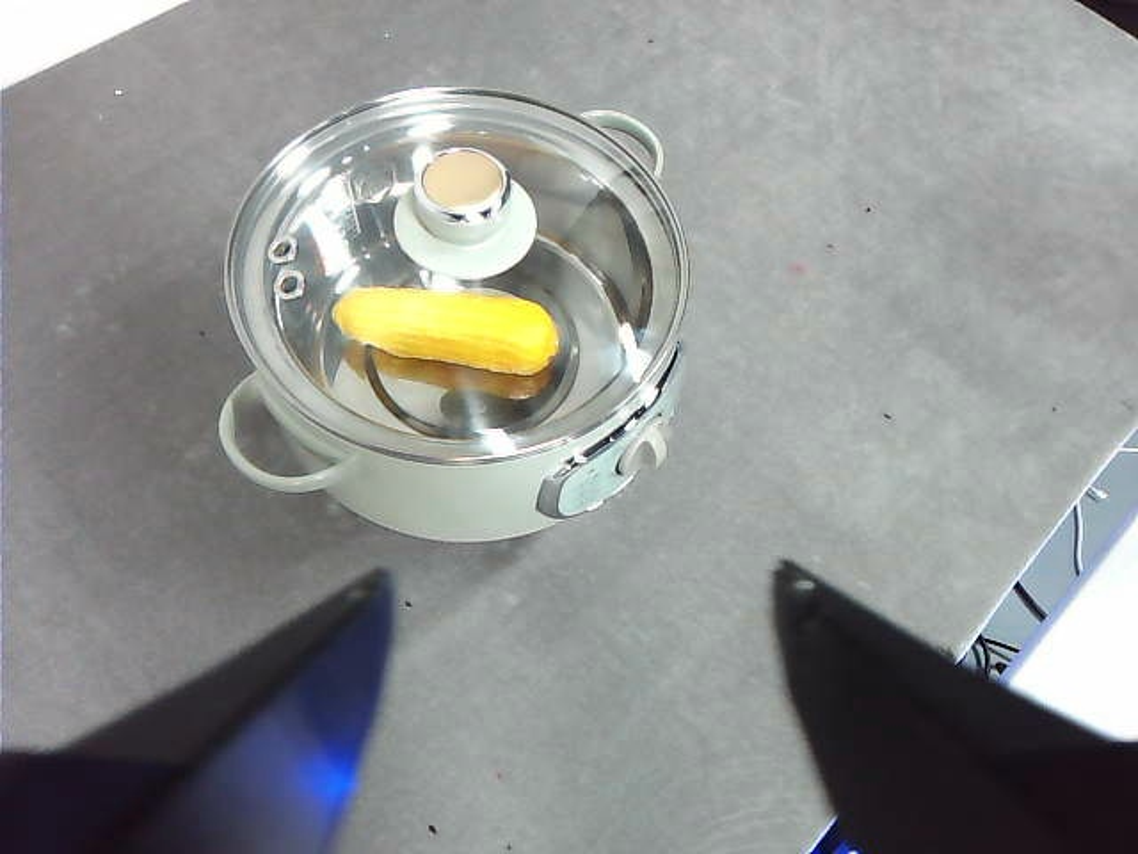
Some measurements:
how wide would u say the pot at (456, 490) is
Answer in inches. For the pot at (456, 490), the width is 9.0in.
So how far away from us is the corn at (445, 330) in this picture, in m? From where the picture was taken, the corn at (445, 330) is about 0.450m away.
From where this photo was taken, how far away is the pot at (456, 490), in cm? Measured from the camera, the pot at (456, 490) is 40.0cm away.
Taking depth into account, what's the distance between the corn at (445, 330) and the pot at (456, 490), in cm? The distance separating the corn at (445, 330) and the pot at (456, 490) is roughly 10.0cm.
